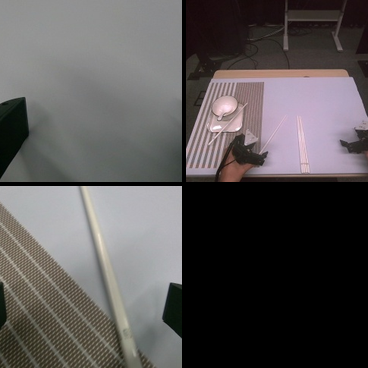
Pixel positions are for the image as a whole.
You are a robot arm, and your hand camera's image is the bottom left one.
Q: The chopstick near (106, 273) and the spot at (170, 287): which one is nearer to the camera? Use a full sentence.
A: Checking the chopstick near (106, 273) against the spot at (170, 287), the one with less depth is the spot at (170, 287).
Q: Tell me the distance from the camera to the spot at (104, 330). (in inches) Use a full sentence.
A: From where the picture was taken, the spot at (104, 330) is about 4.0 inches away.
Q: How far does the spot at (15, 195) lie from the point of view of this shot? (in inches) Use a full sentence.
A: Seen from the camera, the spot at (15, 195) lies at a depth of 5.7 inches.
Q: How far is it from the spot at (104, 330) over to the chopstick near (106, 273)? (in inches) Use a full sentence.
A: The estimated distance from the chopstick near (106, 273) to the spot at (104, 330) is 1.6 inches.
